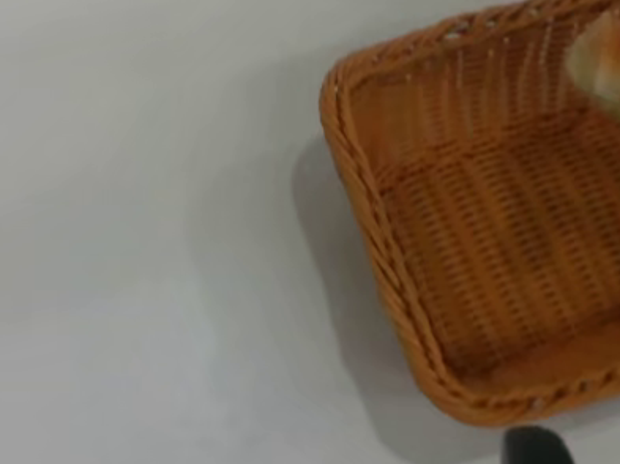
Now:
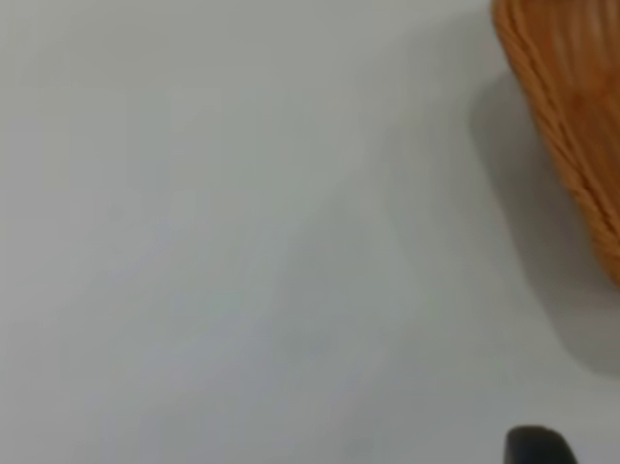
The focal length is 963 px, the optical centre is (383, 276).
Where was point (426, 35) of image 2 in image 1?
[244, 66]
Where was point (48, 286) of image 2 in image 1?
out of view
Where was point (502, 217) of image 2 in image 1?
[319, 288]
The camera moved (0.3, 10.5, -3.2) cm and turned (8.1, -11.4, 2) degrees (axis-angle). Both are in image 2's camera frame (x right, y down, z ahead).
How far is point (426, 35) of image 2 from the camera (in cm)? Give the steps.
In image 1: (244, 66)
Lens distortion: small
Corrected for the turn = (244, 66) rotated by (-8.1, 11.4, -2) degrees = (433, 208)
Disparity in y = 208 − 35 = 173 px
Pixels from centre = 208 − 276 = -68 px
Depth = (focal length × move down − pixels from centre × move ahead) / disparity = (963 × 10.5 − (-68) × (-3.2)) / 173 = (10111.5 − 217.6) / 173 = 9893.9 / 173 = 57.2 cm
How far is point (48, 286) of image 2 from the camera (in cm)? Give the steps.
In image 1: out of view, so can't triangulate
Depth ≈ 48.9 cm
